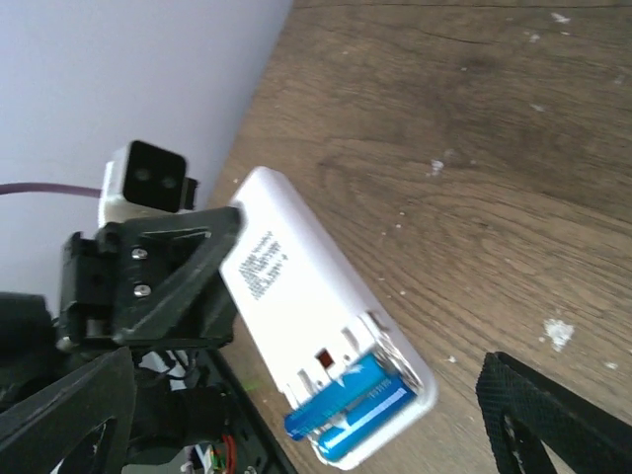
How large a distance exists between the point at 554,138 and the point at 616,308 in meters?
0.124

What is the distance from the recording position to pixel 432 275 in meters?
0.325

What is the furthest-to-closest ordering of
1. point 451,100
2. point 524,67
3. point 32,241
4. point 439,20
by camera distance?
1. point 32,241
2. point 439,20
3. point 451,100
4. point 524,67

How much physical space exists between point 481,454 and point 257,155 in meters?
0.431

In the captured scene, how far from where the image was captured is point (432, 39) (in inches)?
14.56

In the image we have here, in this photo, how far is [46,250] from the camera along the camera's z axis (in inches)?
22.46

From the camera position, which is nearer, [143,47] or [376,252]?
[376,252]

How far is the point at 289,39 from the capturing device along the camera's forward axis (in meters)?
0.541

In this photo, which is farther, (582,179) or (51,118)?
(51,118)

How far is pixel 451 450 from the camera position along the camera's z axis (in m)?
0.287

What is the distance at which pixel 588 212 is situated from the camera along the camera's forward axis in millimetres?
254

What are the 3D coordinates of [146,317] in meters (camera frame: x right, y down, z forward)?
(-0.082, 0.039, 0.188)

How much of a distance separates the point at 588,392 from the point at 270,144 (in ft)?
1.414

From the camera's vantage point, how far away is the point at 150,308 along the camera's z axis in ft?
0.617

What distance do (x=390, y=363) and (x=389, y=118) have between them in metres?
0.308

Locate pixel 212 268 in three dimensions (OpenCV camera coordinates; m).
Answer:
(-0.049, 0.015, 0.185)

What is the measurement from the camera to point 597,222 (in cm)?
25.0

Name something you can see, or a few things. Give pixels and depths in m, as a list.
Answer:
- batteries [351, 414]: 0.134 m
